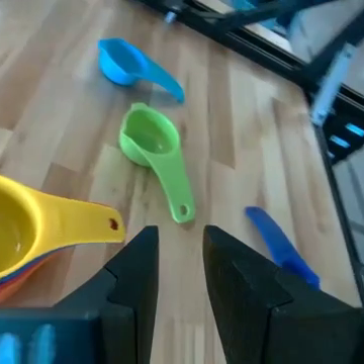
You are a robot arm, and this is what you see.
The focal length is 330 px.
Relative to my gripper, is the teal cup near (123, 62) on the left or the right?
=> left
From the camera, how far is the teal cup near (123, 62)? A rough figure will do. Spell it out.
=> sixteen inches
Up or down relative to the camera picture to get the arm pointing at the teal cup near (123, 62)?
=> up
